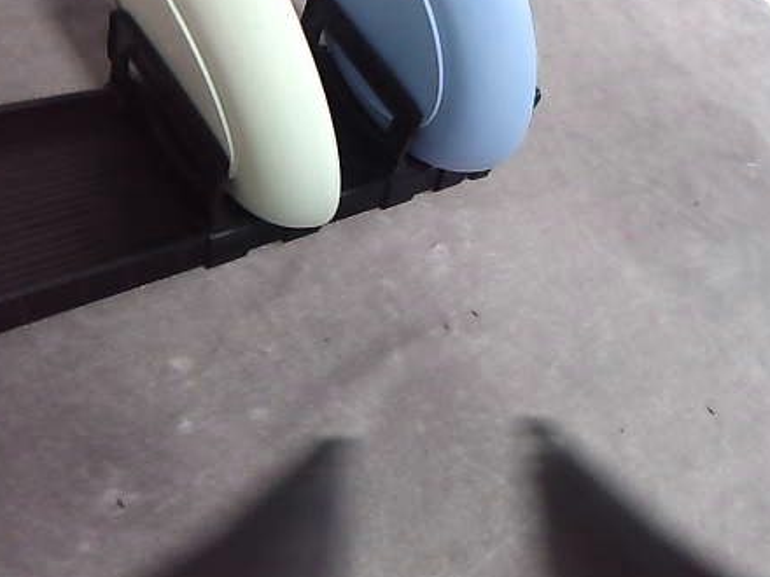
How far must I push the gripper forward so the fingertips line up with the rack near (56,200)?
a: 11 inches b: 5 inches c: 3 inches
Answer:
a
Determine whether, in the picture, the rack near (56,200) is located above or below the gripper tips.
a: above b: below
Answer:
a
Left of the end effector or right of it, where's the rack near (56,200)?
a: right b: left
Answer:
b
